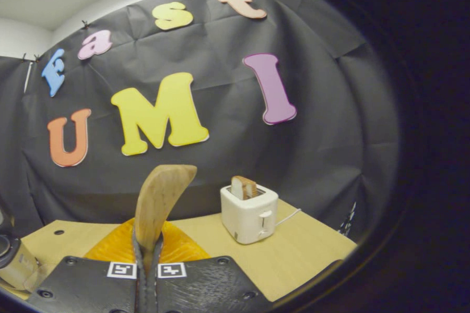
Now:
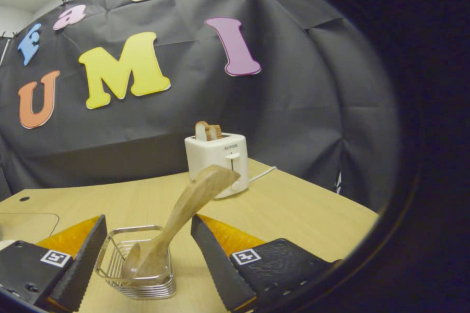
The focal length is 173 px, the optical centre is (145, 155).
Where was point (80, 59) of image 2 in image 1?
[113, 100]
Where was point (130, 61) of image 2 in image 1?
[167, 107]
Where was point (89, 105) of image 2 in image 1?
[124, 152]
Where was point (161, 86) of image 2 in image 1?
[200, 137]
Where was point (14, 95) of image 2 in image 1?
[43, 128]
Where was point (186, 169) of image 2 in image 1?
[217, 211]
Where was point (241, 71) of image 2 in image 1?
[277, 118]
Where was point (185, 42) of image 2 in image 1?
[223, 85]
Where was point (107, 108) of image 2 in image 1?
[144, 156]
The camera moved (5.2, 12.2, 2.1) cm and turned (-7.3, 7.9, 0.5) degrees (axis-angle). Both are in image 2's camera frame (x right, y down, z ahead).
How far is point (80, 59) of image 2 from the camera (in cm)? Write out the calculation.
Match in image 1: (113, 100)
Lens distortion: too large to triangulate
Depth ≈ 61.4 cm
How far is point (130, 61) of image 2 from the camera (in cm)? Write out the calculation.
Match in image 1: (167, 107)
Lens distortion: too large to triangulate
Depth ≈ 56.4 cm
